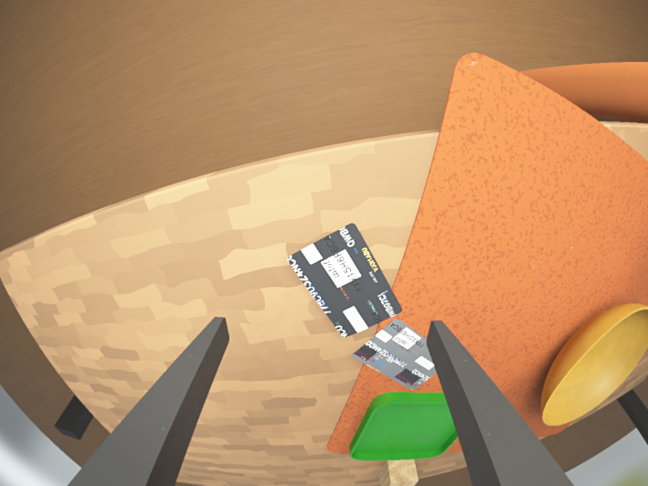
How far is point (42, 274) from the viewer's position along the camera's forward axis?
22.5 cm

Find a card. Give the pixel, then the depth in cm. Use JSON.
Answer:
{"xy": [345, 280], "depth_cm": 21.8}

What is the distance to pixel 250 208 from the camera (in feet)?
0.654

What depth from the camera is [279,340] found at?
9.67 inches

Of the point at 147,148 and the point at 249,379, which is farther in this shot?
the point at 147,148

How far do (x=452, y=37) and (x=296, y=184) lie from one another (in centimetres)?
92.6

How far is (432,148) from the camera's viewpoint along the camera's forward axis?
18.2 centimetres

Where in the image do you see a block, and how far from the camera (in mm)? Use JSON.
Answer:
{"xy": [398, 475], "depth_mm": 314}

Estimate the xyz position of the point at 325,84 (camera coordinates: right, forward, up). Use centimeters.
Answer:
(0.6, 81.9, 47.5)

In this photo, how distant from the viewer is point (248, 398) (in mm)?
281

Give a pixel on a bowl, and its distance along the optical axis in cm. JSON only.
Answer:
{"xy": [596, 364], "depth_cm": 26.5}

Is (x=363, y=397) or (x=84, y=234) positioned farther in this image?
(x=363, y=397)

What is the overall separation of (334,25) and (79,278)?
902 millimetres

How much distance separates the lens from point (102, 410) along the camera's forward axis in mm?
322

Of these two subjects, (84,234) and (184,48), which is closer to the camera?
(84,234)

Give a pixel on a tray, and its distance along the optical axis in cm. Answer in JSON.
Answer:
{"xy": [404, 427], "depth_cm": 29.7}

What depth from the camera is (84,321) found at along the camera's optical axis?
247 millimetres

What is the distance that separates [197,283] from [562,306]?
1.125 ft

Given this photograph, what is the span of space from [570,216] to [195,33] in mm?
1045

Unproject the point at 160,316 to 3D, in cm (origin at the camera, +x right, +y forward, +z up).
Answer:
(-14.7, 23.9, -6.6)

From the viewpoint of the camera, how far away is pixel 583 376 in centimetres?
27.1
